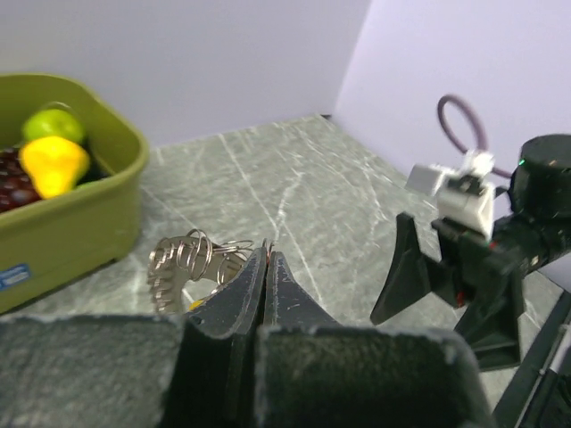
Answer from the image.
Q1. In the actual world, pixel (476, 199) is how far from pixel (104, 61) in centimeters? Round it. Write numbers in words.
A1. fifty-six centimetres

Q2. distance camera pixel (104, 61)
Give it in centimeters. Round it. Write numbers in words.
A2. fifty-four centimetres

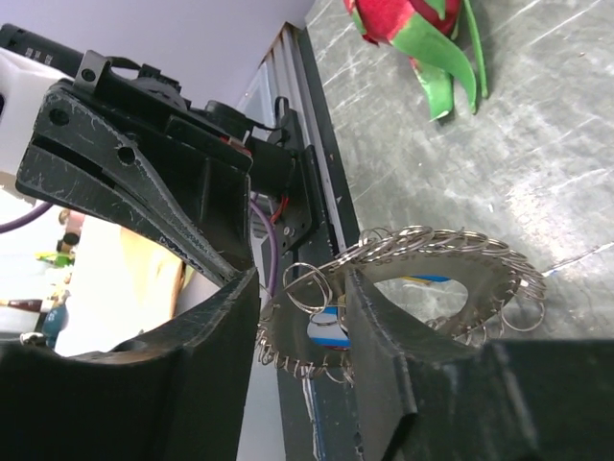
Q3. In the actual world, pixel (215, 435) is how far from pixel (588, 191) in centimeters? Round it. Write numbers in words.
A3. twenty-two centimetres

Q4. distance camera pixel (215, 435)
Give it in centimeters. Round it. Write numbers in words.
A4. eight centimetres

